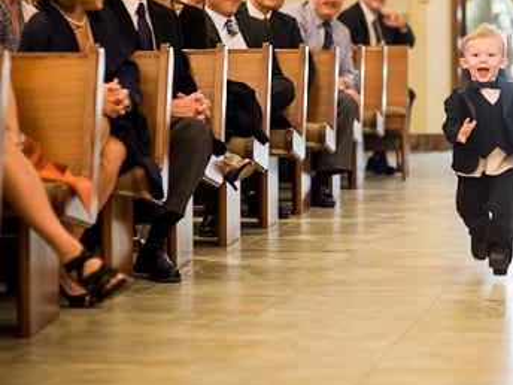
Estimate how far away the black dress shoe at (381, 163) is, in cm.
1147.7
